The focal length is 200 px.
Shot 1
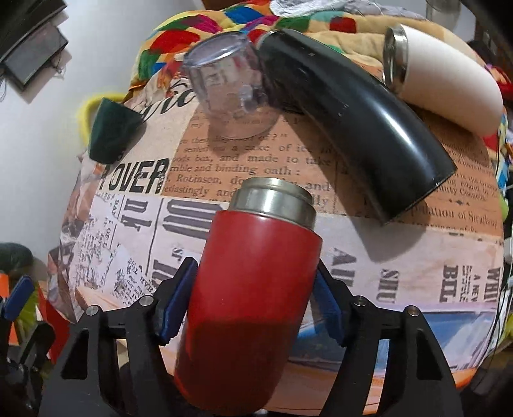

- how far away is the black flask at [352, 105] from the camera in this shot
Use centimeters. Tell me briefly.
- It's 9.0 cm away.
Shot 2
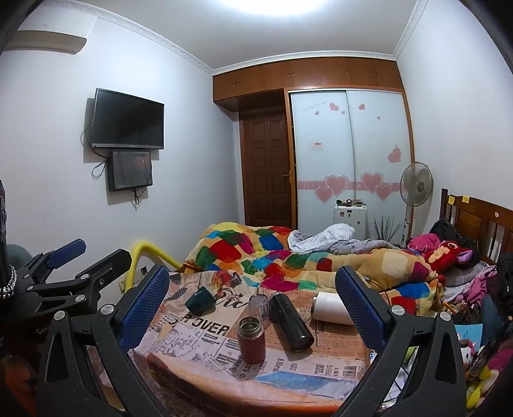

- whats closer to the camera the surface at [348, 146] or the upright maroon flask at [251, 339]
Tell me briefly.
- The upright maroon flask at [251, 339] is nearer.
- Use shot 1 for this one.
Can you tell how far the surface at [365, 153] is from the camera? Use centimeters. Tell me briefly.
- About 9.0 cm from the camera.
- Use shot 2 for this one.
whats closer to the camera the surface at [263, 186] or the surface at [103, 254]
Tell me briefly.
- Closer: the surface at [103, 254]
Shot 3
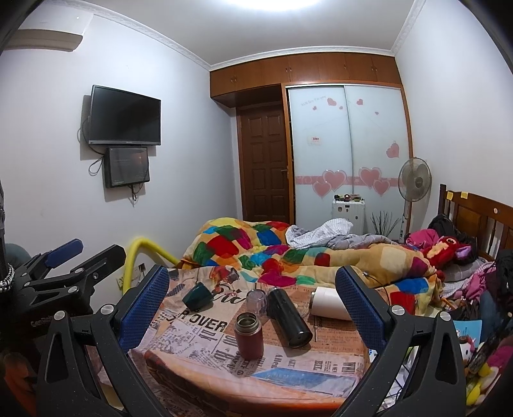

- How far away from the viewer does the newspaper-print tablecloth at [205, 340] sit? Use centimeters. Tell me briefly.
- Maybe 44.4 cm.
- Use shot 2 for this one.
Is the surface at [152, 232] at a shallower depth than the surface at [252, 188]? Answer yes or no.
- Yes
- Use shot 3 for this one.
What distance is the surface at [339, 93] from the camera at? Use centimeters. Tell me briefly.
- Roughly 189.7 cm from the viewpoint.
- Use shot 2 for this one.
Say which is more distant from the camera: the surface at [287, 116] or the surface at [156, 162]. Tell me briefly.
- It would be the surface at [287, 116].
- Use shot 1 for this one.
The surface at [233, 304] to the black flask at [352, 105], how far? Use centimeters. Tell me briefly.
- Around 11.9 cm, point to point.
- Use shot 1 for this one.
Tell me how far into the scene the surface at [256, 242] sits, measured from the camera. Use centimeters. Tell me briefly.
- About 8.2 cm.
